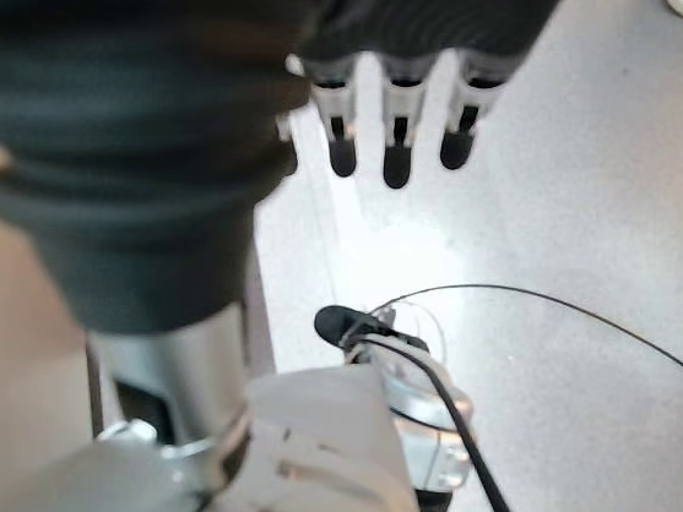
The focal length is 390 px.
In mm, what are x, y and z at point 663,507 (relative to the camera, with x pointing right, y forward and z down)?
(456, 532, 357)

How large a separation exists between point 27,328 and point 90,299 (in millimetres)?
734

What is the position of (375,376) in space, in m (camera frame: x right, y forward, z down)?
(0.024, 0.272, 0.086)

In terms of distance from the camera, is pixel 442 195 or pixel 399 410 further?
pixel 442 195

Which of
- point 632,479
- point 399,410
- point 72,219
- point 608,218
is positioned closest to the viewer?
point 72,219

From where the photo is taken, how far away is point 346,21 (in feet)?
0.23

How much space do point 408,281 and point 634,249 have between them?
0.36m

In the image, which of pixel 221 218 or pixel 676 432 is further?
pixel 676 432

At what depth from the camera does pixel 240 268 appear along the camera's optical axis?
0.233ft

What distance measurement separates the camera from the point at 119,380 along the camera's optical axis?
7.2 cm

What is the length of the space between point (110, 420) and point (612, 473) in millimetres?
797

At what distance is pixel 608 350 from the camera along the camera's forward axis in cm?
58.7

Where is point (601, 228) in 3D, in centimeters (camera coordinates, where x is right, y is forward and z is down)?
(42.0, 63.0, -4.4)

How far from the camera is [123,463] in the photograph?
0.09 m

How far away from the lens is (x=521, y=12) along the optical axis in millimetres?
77

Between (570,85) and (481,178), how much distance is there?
234 millimetres

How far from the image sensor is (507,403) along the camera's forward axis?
0.58m

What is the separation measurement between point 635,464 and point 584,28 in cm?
73.0

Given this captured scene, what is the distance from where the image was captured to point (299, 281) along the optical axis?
649 mm

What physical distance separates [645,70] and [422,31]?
84.1 centimetres

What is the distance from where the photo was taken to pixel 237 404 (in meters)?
0.08

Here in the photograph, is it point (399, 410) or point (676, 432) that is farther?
point (676, 432)

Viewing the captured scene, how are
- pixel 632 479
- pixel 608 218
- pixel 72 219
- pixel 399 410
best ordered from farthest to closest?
pixel 608 218
pixel 632 479
pixel 399 410
pixel 72 219
